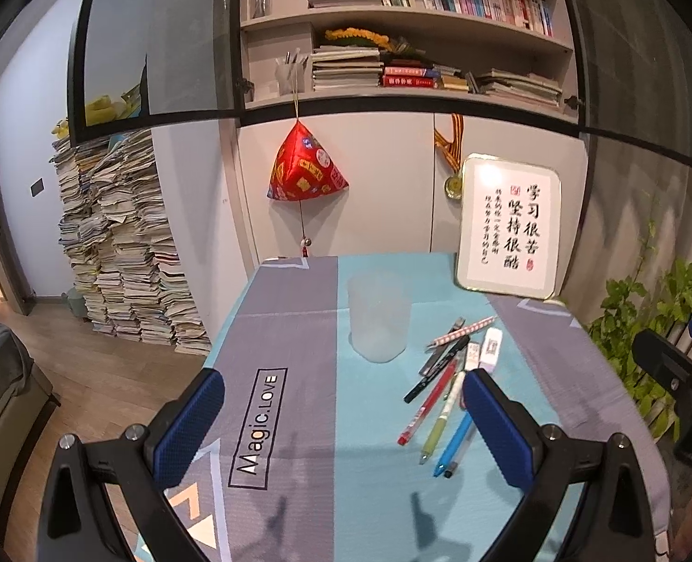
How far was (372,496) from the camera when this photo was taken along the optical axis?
0.198 meters

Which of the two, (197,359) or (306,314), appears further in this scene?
(197,359)

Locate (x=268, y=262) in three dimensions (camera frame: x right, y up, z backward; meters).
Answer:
(-0.169, 0.040, -0.609)

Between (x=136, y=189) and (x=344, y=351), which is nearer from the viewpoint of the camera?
(x=344, y=351)

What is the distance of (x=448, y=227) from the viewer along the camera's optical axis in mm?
775

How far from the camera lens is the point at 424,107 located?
62.7 centimetres

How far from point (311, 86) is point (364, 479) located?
2.820 ft

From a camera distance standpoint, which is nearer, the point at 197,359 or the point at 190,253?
the point at 190,253

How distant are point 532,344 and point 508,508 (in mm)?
244

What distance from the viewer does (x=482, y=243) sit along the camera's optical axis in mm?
455

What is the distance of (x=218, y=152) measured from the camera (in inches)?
24.87

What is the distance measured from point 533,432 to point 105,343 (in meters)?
1.751

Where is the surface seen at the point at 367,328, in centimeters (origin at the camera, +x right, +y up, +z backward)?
(2.5, -5.4, -32.4)

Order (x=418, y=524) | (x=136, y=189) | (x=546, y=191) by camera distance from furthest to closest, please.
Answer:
1. (x=136, y=189)
2. (x=546, y=191)
3. (x=418, y=524)

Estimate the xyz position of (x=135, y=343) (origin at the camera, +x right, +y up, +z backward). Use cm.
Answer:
(-105.6, -30.7, -112.3)

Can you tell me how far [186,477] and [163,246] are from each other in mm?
902

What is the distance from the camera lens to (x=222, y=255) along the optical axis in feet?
2.574

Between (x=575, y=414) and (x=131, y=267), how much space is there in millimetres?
1375

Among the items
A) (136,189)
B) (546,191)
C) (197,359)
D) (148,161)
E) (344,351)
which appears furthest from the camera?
(197,359)

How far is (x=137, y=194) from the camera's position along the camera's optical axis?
773 millimetres

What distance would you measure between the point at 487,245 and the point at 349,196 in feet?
1.353

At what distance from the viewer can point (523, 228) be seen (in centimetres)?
42.7

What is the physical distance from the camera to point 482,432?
86 millimetres
